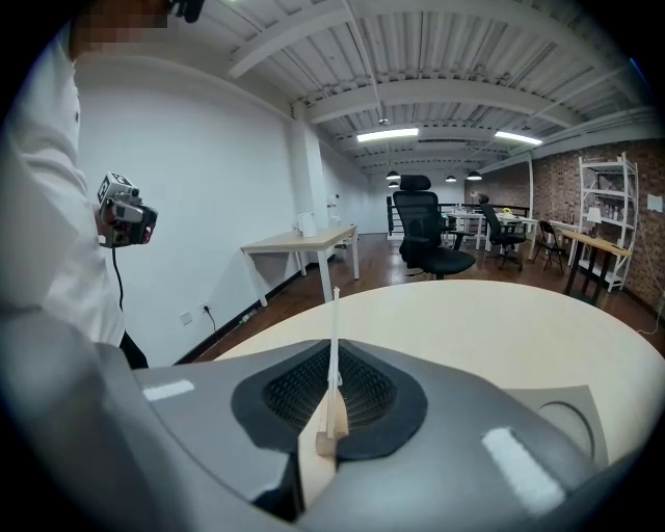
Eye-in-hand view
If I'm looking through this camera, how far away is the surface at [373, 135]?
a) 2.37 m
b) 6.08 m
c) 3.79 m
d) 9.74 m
a)
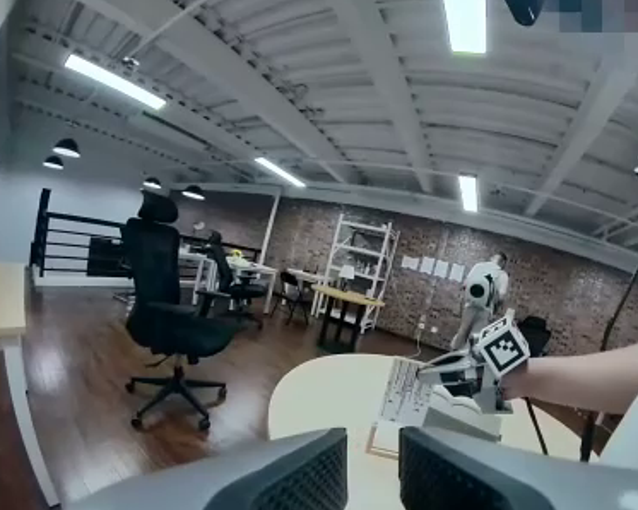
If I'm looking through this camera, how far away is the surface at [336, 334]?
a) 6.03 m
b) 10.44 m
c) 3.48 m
c)
